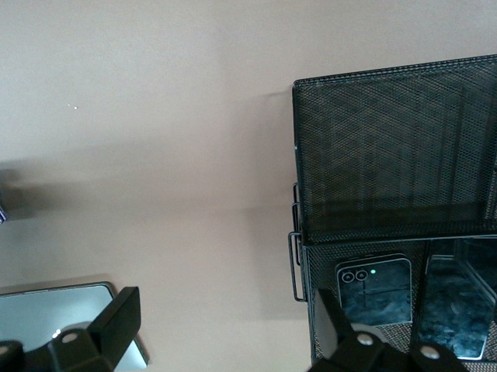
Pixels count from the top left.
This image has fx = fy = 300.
the squarish black phone located at 372,291/the longer black phone located at 458,306 closer to jaws	squarish black phone
